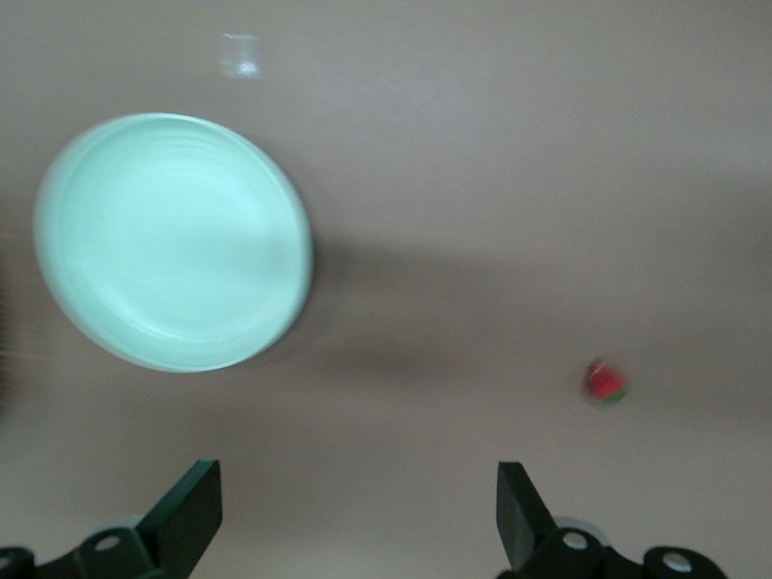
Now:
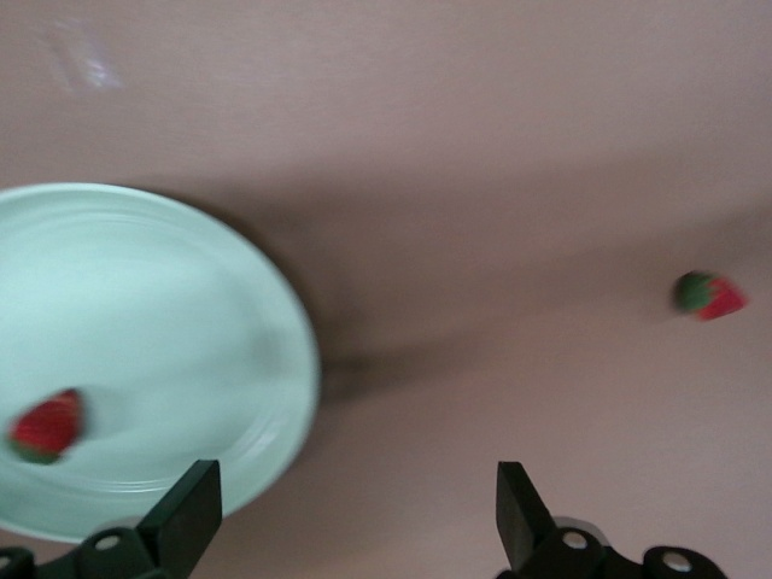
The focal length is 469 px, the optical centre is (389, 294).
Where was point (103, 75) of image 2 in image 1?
[251, 70]
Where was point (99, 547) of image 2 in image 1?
on the gripper
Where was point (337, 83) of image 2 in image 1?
[384, 120]
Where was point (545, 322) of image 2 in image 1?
[474, 333]
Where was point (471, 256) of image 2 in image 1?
[435, 263]
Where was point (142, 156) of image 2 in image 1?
[252, 122]
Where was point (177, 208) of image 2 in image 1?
[260, 157]
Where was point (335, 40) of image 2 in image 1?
[392, 95]
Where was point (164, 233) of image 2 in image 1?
[246, 171]
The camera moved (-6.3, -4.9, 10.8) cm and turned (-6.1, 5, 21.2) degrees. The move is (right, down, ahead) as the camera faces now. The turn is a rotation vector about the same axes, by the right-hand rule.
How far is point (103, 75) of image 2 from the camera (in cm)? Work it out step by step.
Same point in image 1: (251, 70)
Lens distortion: small
Corrected for the turn = (251, 70) rotated by (6.1, -5, -21.2) degrees = (108, 77)
Parallax in x = 108 − 103 = 5 px, too small to triangulate
Depth ≈ 21.3 cm
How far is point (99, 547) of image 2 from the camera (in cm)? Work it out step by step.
Same point in image 1: it moves with the camera, so can't triangulate
Depth ≈ 10.1 cm
